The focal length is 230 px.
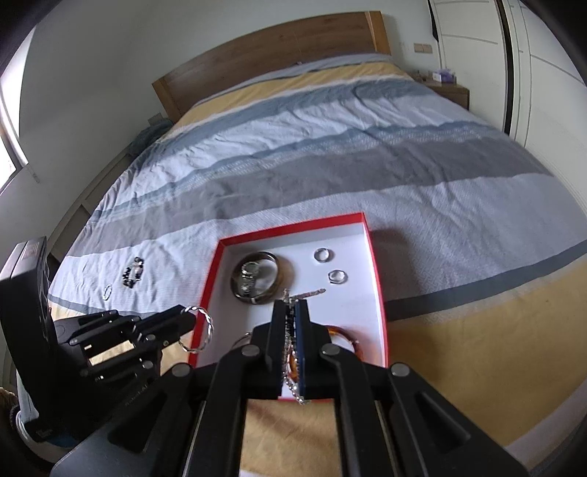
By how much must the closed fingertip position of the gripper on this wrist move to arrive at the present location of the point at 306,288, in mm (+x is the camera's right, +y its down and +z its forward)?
(18, 14, 136)

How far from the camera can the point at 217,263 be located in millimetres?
301

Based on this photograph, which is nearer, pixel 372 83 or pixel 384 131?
pixel 384 131

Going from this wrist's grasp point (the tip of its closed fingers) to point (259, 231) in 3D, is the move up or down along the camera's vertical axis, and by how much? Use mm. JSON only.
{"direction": "up", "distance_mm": 57}

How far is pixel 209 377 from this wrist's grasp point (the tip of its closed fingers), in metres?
0.07

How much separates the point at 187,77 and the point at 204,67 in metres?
0.16

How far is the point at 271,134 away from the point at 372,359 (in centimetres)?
63.6

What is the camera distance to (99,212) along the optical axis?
74.1cm

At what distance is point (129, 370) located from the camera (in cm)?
9.7

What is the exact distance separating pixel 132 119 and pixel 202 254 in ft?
7.08

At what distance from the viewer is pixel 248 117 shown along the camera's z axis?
85.3 cm

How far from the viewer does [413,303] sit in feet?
0.69

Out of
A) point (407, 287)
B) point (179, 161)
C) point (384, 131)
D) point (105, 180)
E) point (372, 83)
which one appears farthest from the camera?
point (105, 180)

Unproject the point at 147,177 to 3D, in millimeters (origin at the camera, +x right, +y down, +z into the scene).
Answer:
(-618, -300, 799)

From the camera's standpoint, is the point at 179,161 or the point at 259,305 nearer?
the point at 259,305

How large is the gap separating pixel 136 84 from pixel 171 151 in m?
1.25

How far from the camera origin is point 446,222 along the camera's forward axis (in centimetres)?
25.2

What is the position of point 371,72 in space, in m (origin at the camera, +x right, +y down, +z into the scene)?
(0.446, -0.956, 0.904)

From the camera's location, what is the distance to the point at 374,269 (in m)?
0.22

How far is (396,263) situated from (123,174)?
1.29m

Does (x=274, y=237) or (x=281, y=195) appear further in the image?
(x=281, y=195)

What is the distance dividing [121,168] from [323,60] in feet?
5.93

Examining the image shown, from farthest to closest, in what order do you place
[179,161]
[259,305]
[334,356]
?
[179,161], [259,305], [334,356]

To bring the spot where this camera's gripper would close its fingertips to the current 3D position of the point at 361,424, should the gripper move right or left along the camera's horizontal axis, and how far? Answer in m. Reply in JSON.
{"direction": "right", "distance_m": 0.016}

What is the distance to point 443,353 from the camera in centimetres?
16.5

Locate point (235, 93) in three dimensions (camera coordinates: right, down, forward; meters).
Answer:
(-0.334, -0.943, 1.119)

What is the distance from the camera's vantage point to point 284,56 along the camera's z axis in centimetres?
117.4
